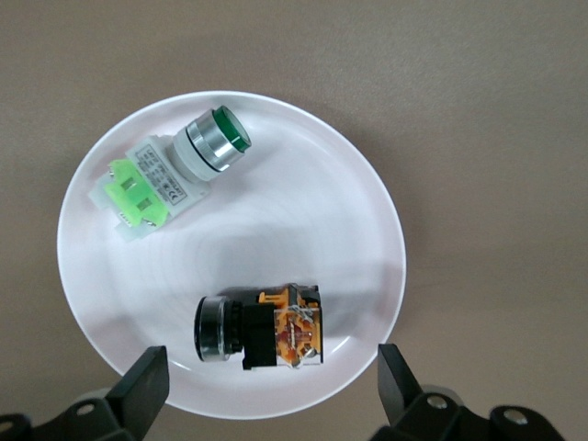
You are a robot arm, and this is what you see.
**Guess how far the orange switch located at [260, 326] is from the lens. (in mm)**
The depth is 184 mm.

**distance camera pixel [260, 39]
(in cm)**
17.5 cm from the camera.

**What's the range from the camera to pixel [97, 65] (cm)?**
18.1 cm.

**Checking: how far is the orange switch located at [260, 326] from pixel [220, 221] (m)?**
Looks like 0.062 m.

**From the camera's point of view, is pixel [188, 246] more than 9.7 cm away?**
Yep

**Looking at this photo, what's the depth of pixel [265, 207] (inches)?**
7.7 in or so.

